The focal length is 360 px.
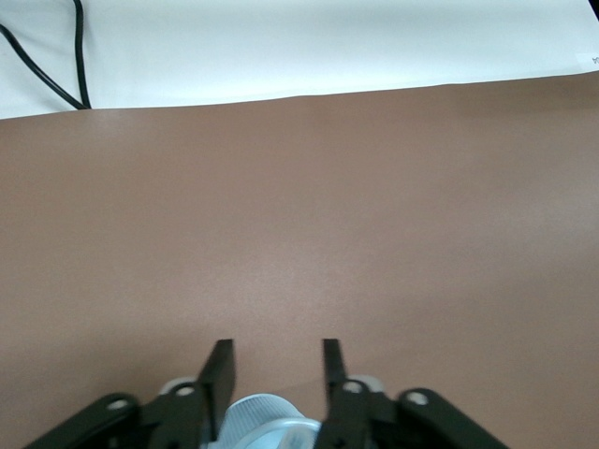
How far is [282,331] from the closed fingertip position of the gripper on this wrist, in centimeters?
15.6

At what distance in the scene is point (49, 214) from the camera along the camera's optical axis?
29.4cm

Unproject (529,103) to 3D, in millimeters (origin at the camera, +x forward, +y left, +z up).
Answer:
(478, -303, 164)

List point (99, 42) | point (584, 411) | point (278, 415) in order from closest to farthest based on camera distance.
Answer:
point (278, 415) < point (99, 42) < point (584, 411)

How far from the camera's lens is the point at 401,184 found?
1.282 feet

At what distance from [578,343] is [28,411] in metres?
0.517

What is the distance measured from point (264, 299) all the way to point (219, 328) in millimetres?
45

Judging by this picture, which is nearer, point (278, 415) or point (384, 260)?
point (278, 415)

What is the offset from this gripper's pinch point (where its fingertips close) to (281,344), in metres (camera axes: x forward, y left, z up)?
(0.149, 0.007, -0.043)

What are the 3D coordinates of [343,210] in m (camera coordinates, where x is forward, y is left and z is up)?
(0.364, -0.042, 0.015)

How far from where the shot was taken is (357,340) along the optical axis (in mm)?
331

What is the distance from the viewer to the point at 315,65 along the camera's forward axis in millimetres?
407

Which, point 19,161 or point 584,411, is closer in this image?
point 19,161

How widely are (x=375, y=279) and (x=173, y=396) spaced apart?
0.264 metres

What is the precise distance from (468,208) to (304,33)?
27.4 centimetres

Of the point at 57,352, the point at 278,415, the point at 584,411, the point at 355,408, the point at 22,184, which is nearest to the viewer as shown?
the point at 355,408

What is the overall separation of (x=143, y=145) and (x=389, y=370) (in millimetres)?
306

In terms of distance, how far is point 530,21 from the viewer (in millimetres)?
528

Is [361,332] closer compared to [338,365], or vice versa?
[338,365]

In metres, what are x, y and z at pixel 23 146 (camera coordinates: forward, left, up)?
(0.304, 0.235, 0.067)

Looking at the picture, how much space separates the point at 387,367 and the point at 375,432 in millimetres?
246

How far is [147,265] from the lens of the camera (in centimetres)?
30.3

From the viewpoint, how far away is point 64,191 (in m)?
0.302

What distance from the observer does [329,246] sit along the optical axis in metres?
0.350

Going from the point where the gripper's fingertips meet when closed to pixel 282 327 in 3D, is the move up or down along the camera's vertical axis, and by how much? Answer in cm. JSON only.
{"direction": "down", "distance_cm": 3.0}

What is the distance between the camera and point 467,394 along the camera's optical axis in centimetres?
34.5

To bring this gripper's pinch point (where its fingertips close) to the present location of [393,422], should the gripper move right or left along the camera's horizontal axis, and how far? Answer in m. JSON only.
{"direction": "right", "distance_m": 0.038}
